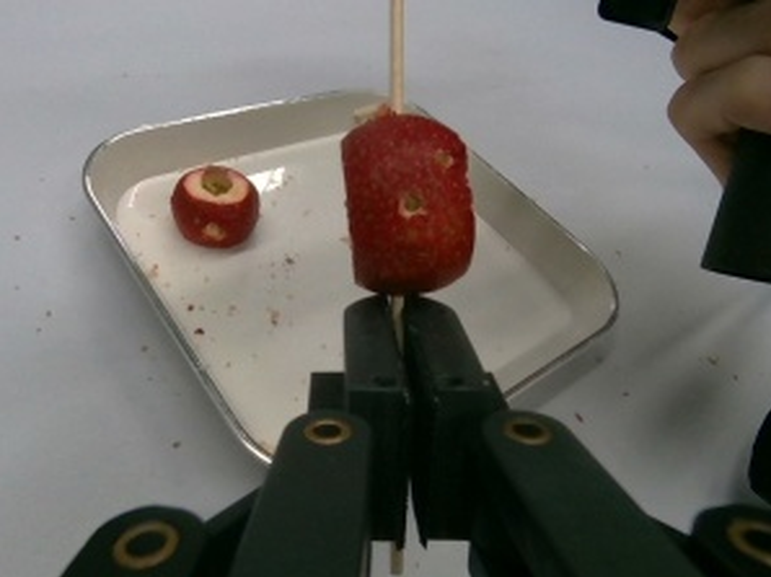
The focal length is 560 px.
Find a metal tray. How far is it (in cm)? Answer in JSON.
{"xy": [249, 301], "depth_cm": 18.2}
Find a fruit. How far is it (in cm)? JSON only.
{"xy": [216, 197], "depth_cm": 18.4}
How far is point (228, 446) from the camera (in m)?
0.152
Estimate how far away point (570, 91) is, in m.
0.345
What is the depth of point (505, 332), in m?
0.198
